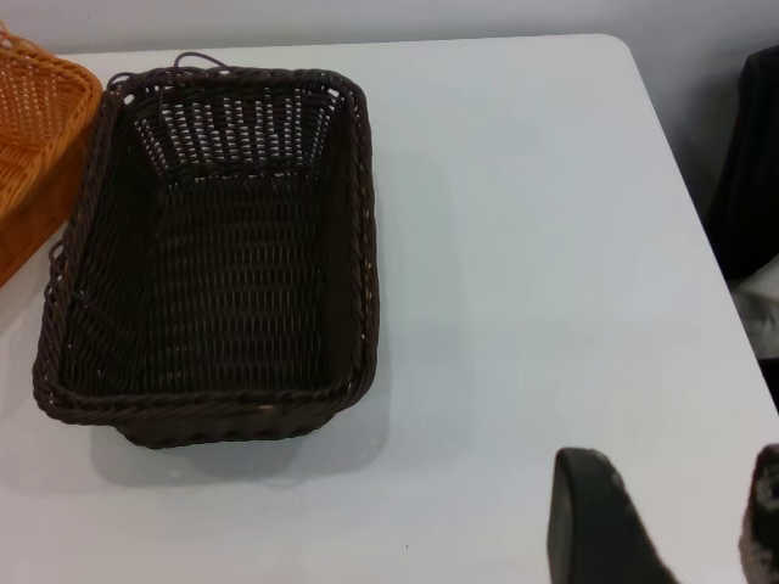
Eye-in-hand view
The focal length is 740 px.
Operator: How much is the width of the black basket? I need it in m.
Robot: 0.206m.
